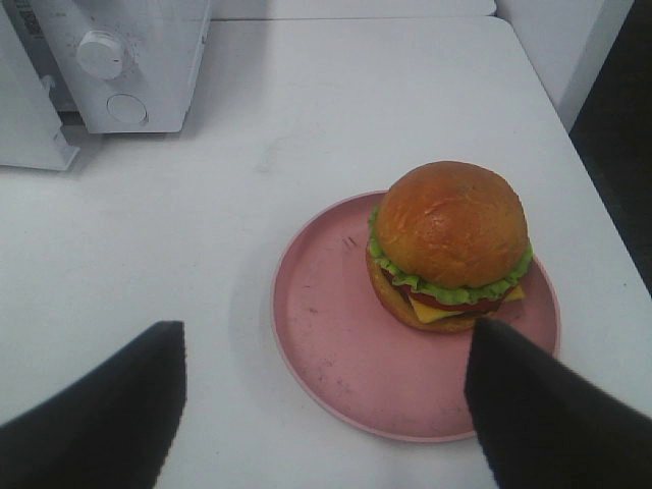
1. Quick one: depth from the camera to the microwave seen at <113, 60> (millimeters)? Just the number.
432
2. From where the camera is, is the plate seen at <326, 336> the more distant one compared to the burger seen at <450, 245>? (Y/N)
Y
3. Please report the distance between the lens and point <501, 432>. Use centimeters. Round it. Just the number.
10
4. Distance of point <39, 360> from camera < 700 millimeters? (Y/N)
Y
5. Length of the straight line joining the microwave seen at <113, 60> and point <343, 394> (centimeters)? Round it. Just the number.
33
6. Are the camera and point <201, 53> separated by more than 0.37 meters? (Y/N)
Y
